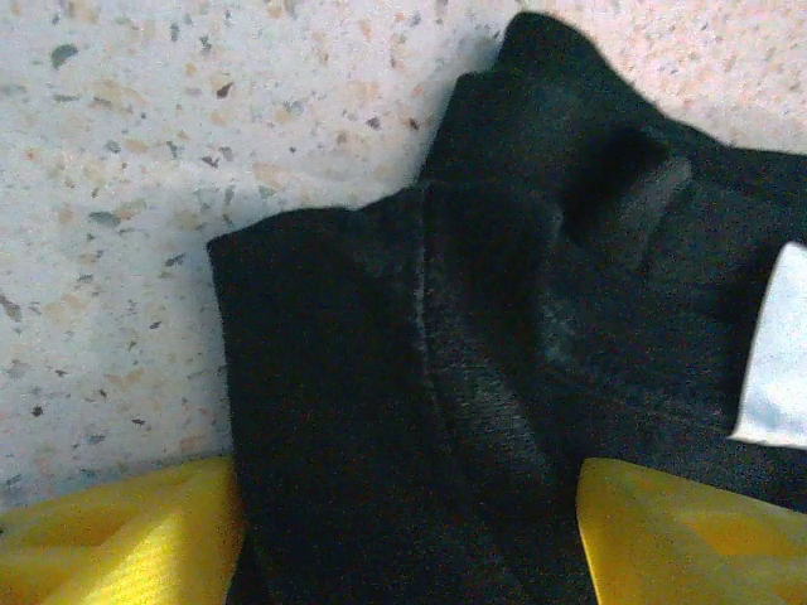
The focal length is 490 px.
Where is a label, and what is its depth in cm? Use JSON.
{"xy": [776, 359], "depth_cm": 11.5}
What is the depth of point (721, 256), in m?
0.11
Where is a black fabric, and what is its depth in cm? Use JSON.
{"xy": [416, 416], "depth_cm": 8.0}
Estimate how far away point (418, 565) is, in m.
0.08
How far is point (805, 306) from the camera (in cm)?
11.6
